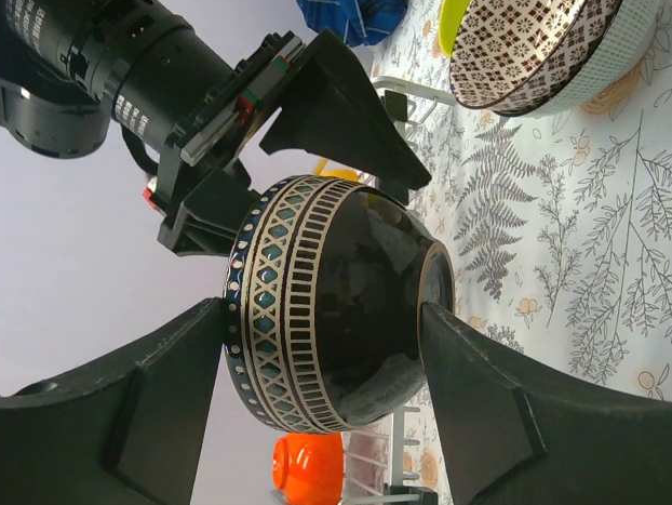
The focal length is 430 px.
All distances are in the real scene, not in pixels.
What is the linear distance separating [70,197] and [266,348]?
0.61m

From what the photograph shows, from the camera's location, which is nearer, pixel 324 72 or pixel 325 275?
pixel 325 275

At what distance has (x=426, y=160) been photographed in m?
0.48

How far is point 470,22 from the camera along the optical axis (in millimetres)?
290

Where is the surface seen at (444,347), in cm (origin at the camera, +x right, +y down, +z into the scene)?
(3.0, 2.6, 11.6)

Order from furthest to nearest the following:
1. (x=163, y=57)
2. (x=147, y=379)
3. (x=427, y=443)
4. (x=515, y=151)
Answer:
(x=427, y=443) → (x=515, y=151) → (x=163, y=57) → (x=147, y=379)

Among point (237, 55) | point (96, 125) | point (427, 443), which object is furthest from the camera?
point (237, 55)

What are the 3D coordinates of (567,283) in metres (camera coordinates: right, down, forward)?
(0.147, 0.020, 0.271)

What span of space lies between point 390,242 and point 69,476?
111 millimetres

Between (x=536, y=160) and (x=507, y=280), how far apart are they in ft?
0.30

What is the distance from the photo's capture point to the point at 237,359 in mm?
141

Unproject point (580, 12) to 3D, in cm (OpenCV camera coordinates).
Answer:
(11.1, -10.8, 19.3)

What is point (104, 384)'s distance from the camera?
0.238 ft

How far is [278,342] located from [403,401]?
56mm

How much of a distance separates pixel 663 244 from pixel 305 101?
197mm

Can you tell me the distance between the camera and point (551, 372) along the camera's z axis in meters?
0.08

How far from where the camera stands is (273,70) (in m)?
0.18

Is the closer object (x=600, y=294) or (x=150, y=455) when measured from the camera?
(x=150, y=455)

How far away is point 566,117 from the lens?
29.4 cm

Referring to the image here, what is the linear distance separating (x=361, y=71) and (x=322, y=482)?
1.304 feet

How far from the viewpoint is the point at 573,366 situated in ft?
0.84

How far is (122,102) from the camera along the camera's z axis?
0.19 m

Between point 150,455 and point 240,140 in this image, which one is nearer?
point 150,455
